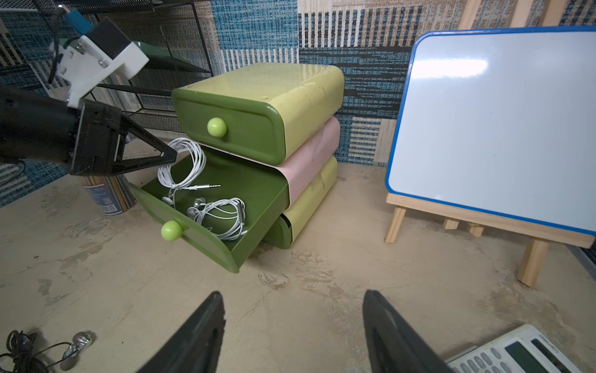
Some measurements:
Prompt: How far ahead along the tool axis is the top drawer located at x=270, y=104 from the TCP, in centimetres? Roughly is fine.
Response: Roughly 18 cm.

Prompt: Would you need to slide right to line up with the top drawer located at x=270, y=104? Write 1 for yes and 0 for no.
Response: 0

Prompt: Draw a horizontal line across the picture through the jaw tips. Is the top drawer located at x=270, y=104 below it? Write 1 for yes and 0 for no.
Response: 0.

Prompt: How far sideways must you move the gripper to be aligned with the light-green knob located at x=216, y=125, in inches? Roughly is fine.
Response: Left: 4 in.

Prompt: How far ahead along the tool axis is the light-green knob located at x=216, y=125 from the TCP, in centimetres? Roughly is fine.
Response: Roughly 21 cm.

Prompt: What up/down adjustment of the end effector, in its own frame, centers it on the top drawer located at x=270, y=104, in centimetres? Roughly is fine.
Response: Up: 6 cm.

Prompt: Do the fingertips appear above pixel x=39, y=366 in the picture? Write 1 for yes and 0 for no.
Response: 1.

